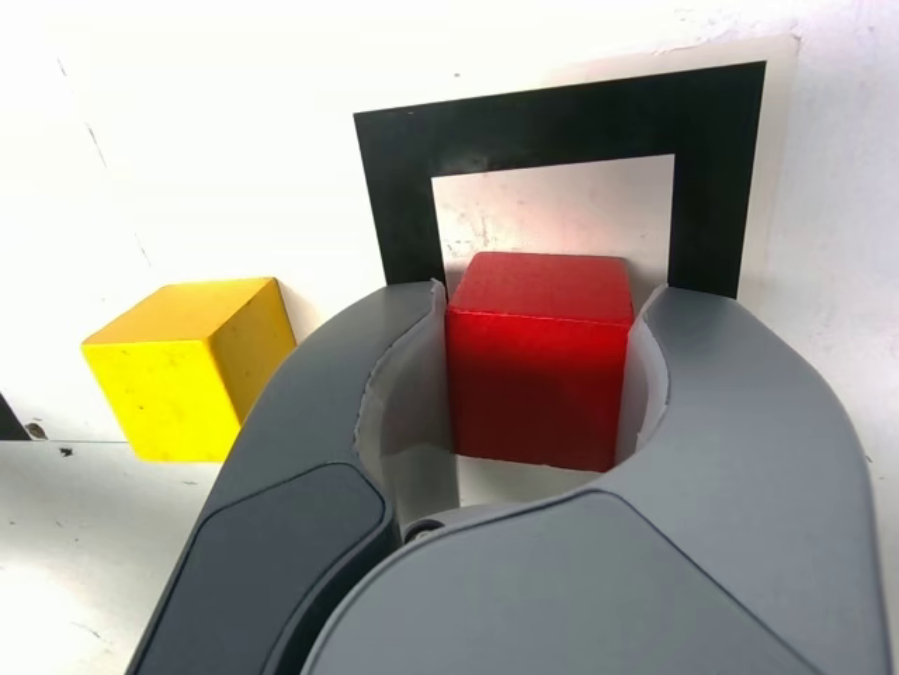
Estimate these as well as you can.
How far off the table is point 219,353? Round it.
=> 0.04 meters
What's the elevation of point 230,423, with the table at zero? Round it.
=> 0.04 meters
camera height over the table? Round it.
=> 0.15 meters
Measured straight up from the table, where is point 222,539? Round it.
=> 0.10 meters
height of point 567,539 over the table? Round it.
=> 0.10 meters
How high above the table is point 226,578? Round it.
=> 0.11 meters
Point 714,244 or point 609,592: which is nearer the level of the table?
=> point 714,244
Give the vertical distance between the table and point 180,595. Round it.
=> 0.11 meters
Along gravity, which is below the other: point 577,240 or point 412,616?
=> point 577,240
